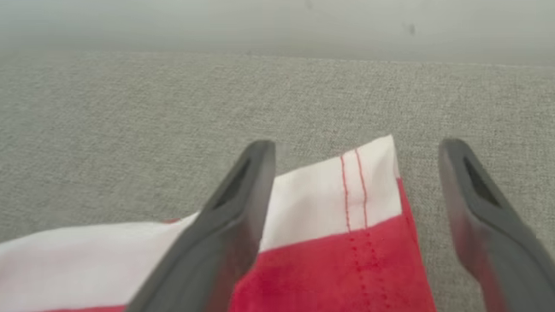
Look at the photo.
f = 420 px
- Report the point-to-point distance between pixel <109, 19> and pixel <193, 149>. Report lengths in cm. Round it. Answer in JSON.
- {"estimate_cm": 25}
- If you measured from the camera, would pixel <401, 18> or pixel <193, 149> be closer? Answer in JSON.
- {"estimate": "pixel <193, 149>"}
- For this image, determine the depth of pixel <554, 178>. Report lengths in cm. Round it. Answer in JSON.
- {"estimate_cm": 13}
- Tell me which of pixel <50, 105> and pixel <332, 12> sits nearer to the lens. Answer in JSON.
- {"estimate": "pixel <50, 105>"}
